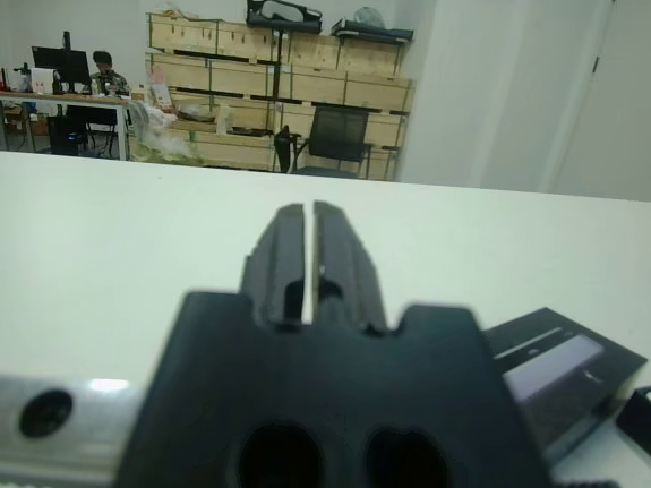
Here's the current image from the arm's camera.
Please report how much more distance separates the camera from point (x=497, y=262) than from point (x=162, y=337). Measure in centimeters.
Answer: 16.3 cm.
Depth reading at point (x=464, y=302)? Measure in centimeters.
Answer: 25.6 cm.
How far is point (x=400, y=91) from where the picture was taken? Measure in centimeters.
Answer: 266.7 cm.
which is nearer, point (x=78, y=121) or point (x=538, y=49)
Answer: Point (x=538, y=49).
